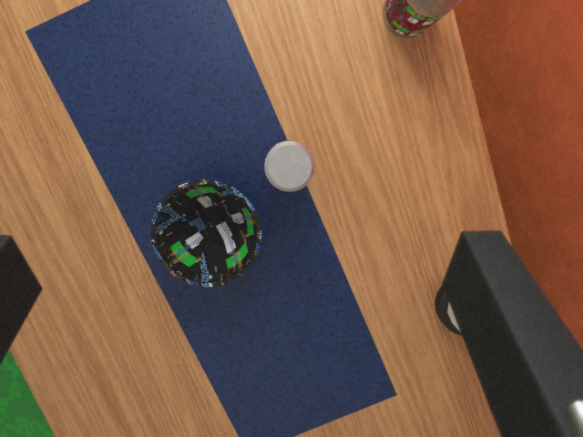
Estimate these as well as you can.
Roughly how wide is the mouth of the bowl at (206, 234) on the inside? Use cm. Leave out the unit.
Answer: 12
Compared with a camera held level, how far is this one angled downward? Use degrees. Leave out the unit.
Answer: 79
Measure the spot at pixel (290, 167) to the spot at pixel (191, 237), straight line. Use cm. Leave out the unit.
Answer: 20
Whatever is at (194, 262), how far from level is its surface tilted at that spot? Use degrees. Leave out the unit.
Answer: 60
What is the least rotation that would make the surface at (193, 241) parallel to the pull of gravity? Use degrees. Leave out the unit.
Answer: 40
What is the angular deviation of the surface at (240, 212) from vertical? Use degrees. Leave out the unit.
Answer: 35
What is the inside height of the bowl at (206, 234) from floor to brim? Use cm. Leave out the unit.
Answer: 7
